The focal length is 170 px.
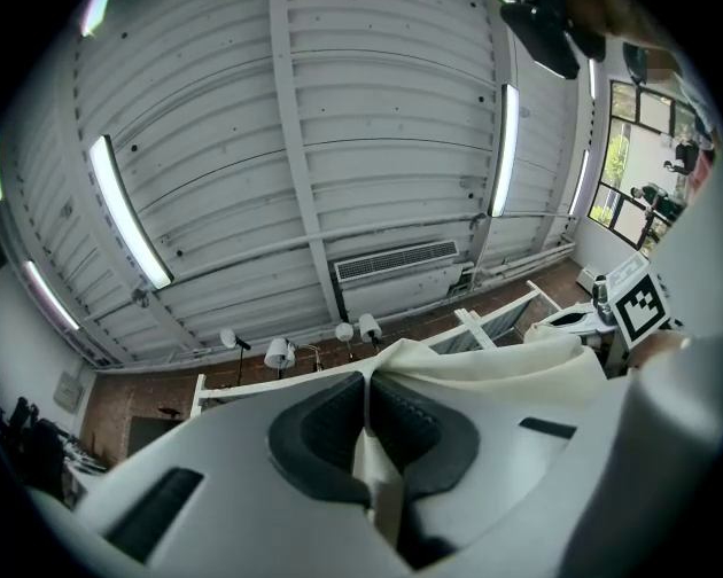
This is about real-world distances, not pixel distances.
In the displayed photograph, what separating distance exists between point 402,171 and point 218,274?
6.278ft

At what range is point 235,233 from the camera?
48.01 inches

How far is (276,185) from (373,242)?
38.97 inches

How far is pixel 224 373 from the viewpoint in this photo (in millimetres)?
1566

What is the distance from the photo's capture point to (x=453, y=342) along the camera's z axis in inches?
48.41

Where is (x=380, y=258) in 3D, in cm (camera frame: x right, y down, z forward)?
(16.7, -27.0, 151.0)

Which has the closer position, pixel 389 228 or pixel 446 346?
pixel 446 346

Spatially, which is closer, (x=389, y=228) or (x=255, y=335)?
(x=389, y=228)

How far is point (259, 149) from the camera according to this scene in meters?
0.908

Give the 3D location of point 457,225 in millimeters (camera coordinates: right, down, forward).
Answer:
(1099, -735, 1772)

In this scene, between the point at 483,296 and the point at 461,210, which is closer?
the point at 461,210

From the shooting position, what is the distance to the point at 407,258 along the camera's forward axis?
5.081 feet

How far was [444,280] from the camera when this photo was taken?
1.795 metres

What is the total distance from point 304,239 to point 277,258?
1.538 ft

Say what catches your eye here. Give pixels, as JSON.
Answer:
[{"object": "cloth", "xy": [480, 365]}]

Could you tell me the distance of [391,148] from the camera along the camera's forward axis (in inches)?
44.54

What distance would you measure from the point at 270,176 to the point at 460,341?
195.5 centimetres

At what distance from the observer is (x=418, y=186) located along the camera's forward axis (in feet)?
4.540
